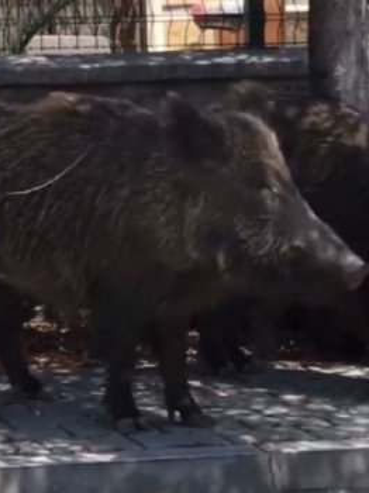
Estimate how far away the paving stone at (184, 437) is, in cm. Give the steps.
Opposite edges: (128, 437), (219, 435)
Physical span ≈ 35.1 cm
Span in the image = √((219 − 128)² + (437 − 435)²) = 91 px
Focal length ≈ 1920 px
Distance from the camera = focal length × physical span / span in the image = 1920 × 35.1 / 91 = 740.6 cm
